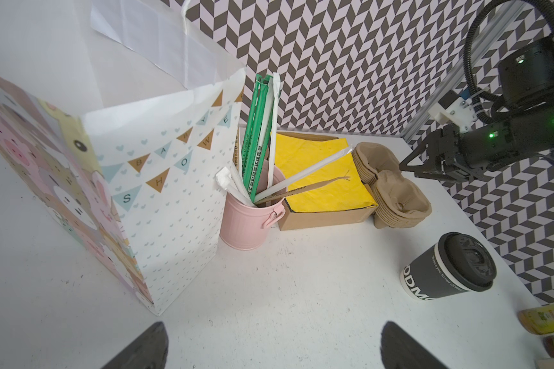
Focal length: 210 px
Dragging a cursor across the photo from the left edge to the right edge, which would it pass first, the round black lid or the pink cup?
the pink cup

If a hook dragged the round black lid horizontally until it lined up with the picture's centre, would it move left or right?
left

